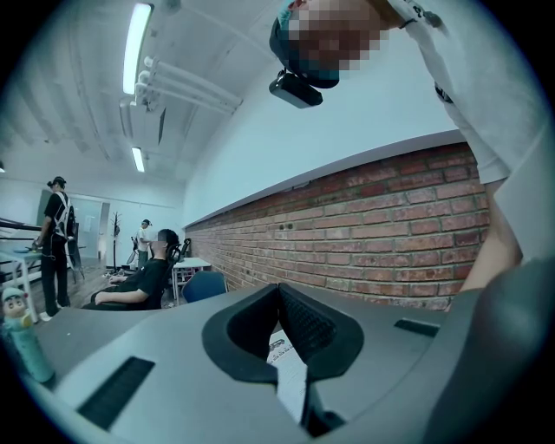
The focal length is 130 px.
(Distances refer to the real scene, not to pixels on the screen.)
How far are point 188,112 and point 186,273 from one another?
2760 mm

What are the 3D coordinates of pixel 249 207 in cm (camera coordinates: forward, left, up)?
(115.8, 25.8, 11.2)

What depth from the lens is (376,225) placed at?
1.572 ft

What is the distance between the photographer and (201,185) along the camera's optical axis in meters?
2.117

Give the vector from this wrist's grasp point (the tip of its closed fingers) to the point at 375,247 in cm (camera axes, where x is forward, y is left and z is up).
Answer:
(36.1, -40.2, -6.2)

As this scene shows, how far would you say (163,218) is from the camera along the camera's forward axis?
3.710m

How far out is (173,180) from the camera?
12.856ft

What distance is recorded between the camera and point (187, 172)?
3.632 m

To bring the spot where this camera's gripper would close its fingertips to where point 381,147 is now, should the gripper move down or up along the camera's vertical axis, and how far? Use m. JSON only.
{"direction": "up", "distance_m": 0.323}

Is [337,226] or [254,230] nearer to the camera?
[337,226]

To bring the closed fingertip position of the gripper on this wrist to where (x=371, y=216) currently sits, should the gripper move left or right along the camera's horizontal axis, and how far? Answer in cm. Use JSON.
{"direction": "right", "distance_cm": 39.6}

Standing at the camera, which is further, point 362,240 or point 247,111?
point 247,111

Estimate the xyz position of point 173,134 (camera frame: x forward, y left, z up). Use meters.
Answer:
(2.137, 2.327, 1.895)

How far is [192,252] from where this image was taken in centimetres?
287.0

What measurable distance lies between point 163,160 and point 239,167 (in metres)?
3.743

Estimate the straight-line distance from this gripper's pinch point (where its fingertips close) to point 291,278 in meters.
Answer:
0.706

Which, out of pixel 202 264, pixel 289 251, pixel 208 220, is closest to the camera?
pixel 289 251

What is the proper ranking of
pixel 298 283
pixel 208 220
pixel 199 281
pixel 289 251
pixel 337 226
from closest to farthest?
pixel 337 226 < pixel 298 283 < pixel 289 251 < pixel 199 281 < pixel 208 220

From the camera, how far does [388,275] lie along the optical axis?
1.373 ft

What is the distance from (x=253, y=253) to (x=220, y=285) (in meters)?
0.446

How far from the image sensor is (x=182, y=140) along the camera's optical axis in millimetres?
2356

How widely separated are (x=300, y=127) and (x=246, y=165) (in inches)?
20.95

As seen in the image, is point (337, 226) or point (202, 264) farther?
point (202, 264)

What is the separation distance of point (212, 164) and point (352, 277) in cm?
211.2

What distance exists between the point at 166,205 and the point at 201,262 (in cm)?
347.7

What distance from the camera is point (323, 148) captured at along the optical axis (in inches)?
21.46

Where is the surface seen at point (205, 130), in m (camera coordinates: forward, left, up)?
(2.161, 1.461, 1.821)
